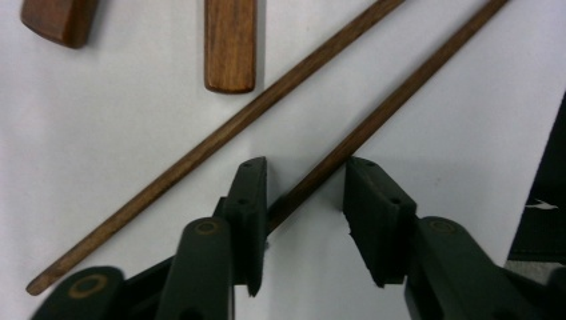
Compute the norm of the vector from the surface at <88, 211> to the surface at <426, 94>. Close to 134 millimetres.
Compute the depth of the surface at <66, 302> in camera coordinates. It's roughly 50 millimetres from the lens.
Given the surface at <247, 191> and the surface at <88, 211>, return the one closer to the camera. It looks like the surface at <247, 191> is nearer.
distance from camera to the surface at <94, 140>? I'd say 106 millimetres.
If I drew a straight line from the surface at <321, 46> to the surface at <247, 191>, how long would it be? My estimate is 55 millimetres.
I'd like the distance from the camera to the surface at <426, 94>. Roughly 100 millimetres.
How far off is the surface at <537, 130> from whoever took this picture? 102 millimetres, roughly.
